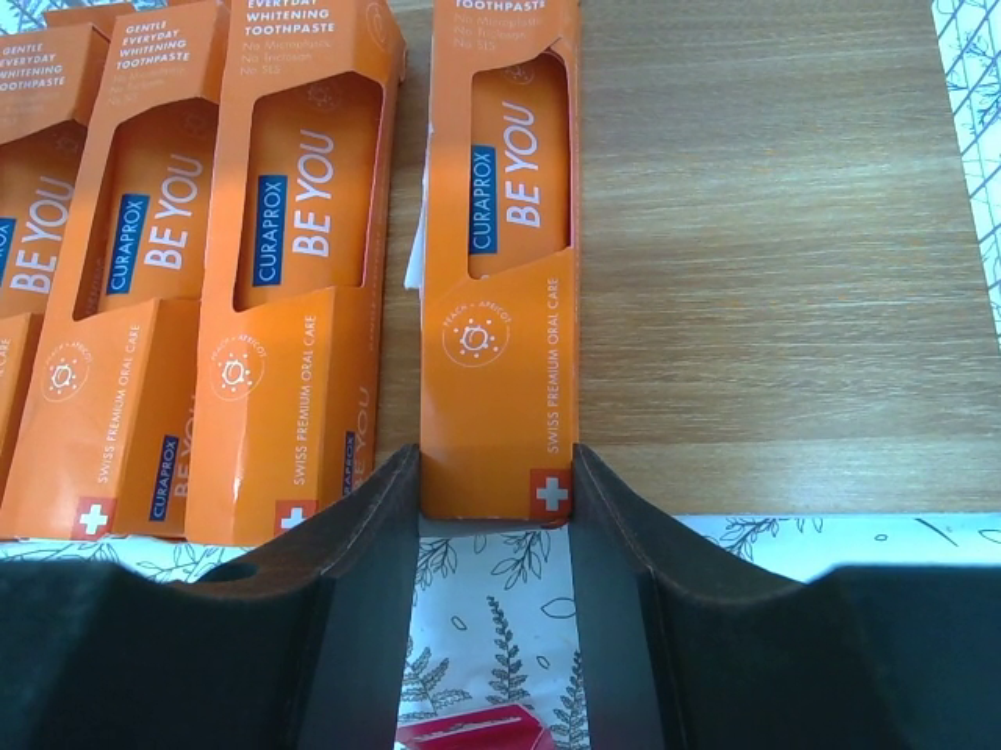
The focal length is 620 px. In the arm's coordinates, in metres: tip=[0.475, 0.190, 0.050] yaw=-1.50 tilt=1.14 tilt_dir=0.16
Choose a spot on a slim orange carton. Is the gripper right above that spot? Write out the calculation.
Slim orange carton: at (501, 266)
Spot straight below the gripper: (495, 460)
Gap right in the picture ≈ 0.004 m
Gap up in the picture ≈ 0.045 m
Picture right, in the arm's axes = (cos(yaw), sin(yaw)) = (cos(-1.50), sin(-1.50)) = (0.071, -0.997)
Picture up, in the arm's axes = (-sin(yaw), cos(yaw)) = (0.997, 0.071)
Move = gap right * picture right + gap up * picture up = 0.004 * (0.071, -0.997) + 0.045 * (0.997, 0.071) = (0.045, -0.001) m
New position = tip + move = (0.475, 0.190) + (0.045, -0.001) = (0.520, 0.189) m
Length of the move = sqrt(0.045^2 + (-0.001)^2) = 0.045 m
Lined up (within 0.02 m)? 0.045 >= 0.02, so no
